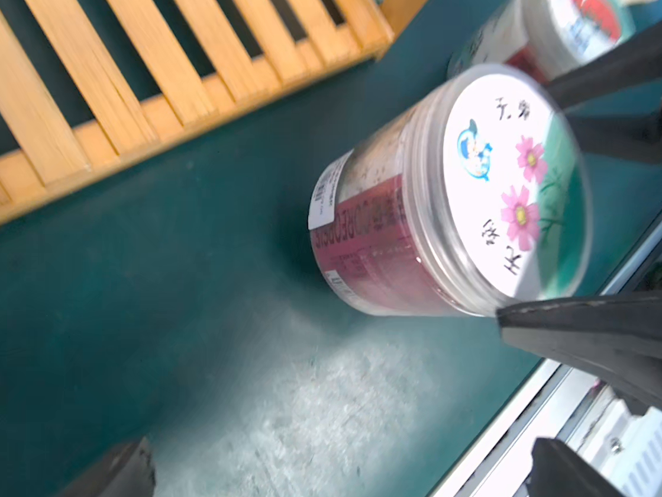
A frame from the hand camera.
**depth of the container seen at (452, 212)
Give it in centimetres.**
About 12.0cm

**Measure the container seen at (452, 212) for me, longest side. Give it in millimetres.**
About 113mm

